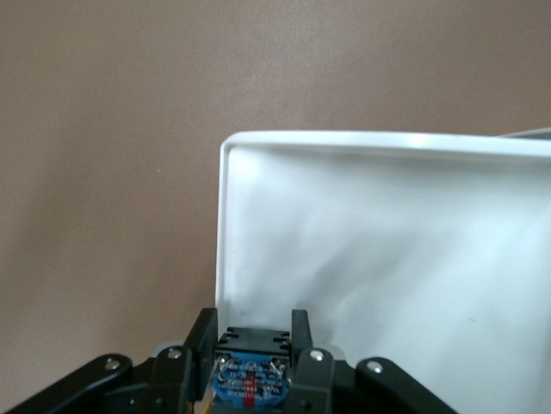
**Question:** Order the spot at pixel [21, 379] and the tray at [388, 242] by distance to the camera: which is closest? Answer in a sentence.
**Answer:** The tray at [388, 242] is nearer.

**Question:** How much more depth does the spot at pixel [372, 124] have than the spot at pixel [323, 194]? A rough figure will do. Tell me briefly.
**Answer:** Around 7 cm, I think.

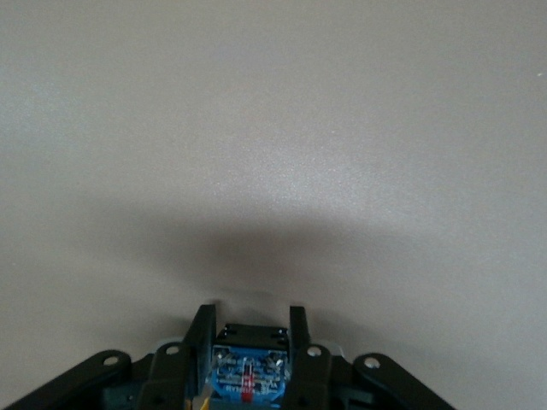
**Question:** Order the spot at pixel [376, 165] and the small blue-faced component at [248, 369] by distance to the camera: which is closest? Answer in a sentence.
**Answer:** The small blue-faced component at [248, 369] is nearer.

